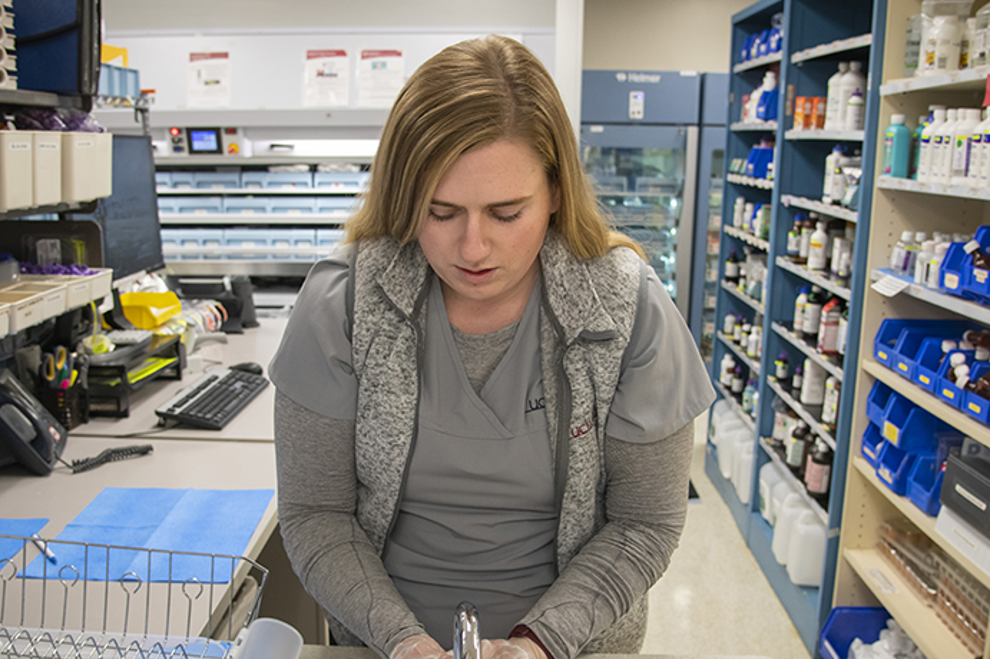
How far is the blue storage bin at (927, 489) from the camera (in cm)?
257.4
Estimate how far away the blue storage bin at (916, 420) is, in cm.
269.1
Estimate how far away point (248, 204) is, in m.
5.484
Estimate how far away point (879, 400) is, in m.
2.914
